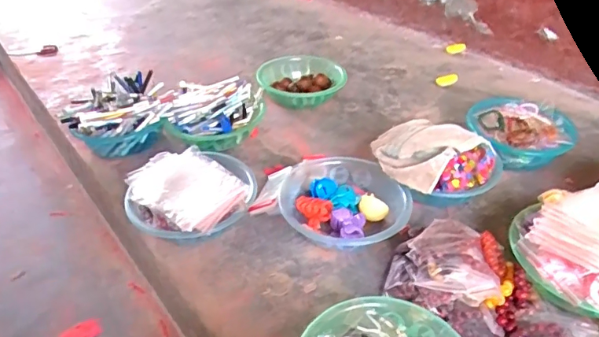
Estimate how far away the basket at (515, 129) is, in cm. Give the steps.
Edge pixels: (467, 127), (576, 127)
Physical span ≈ 24.5 cm
Span in the image = 576 - 467 = 109 px
Focal length ≈ 480 px
Distance from the camera = focal length · physical span / span in the image = 480 · 24.5 / 109 = 107.9 cm
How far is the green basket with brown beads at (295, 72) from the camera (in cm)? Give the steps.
Edge pixels: (256, 80), (347, 76)
Physical span ≈ 24.8 cm
Span in the image = √((347 - 256)² + (80 - 76)²) = 91 px
Distance from the camera = focal length · physical span / span in the image = 480 · 24.8 / 91 = 130.8 cm
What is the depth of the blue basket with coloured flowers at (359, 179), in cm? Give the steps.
Edge pixels: (277, 201), (412, 201)
Physical span ≈ 25.8 cm
Span in the image = 412 - 277 = 135 px
Distance from the camera = focal length · physical span / span in the image = 480 · 25.8 / 135 = 91.7 cm
